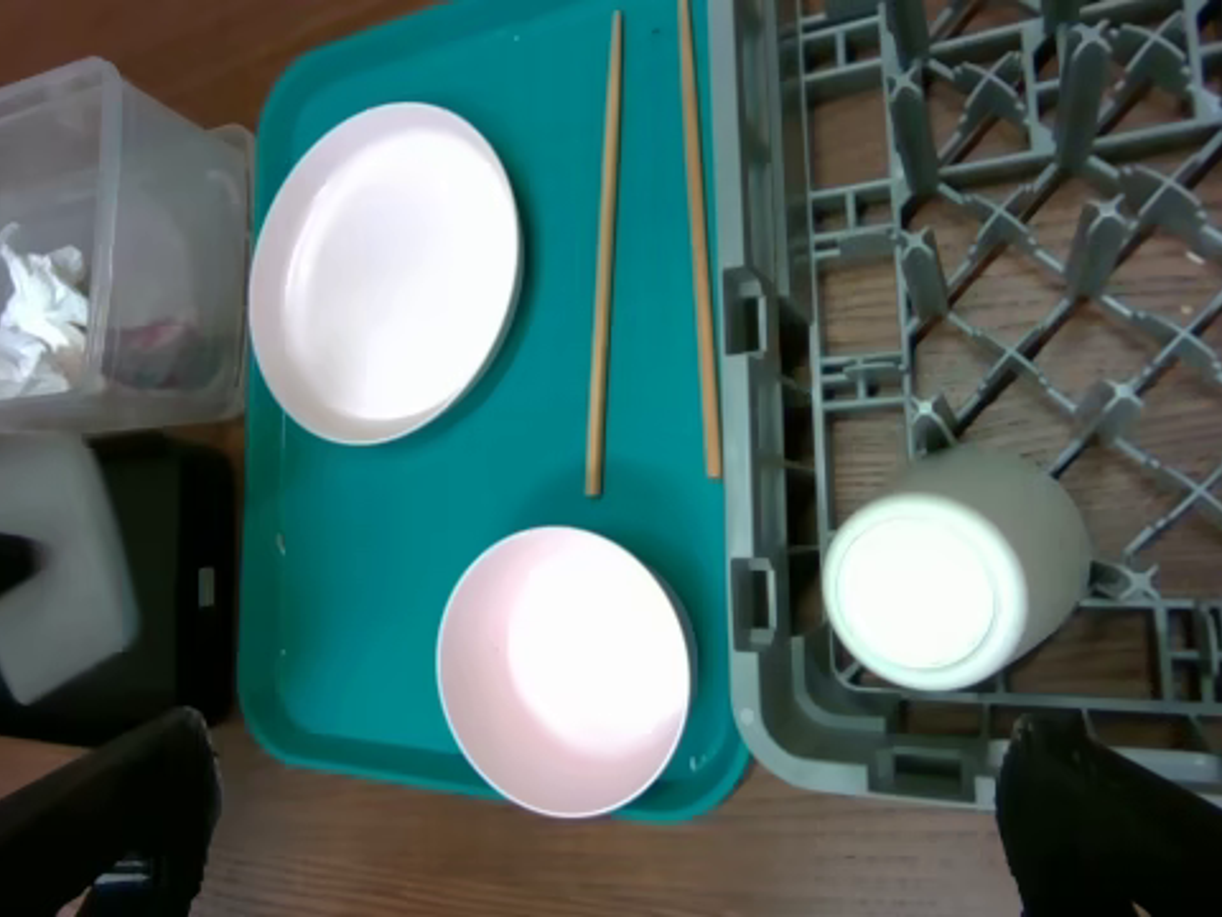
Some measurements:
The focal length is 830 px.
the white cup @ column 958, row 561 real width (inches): 2.1
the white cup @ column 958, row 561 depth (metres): 0.222
